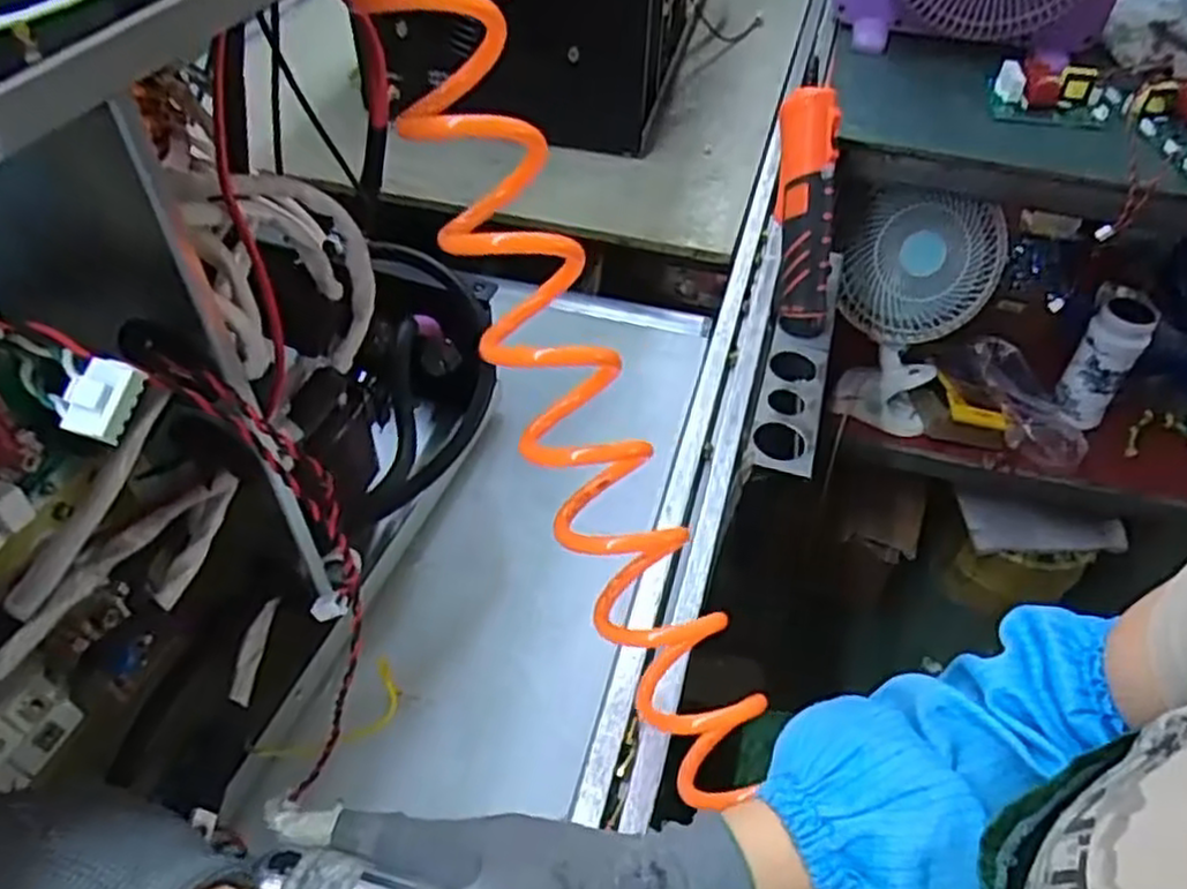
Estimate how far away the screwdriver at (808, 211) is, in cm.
70.1
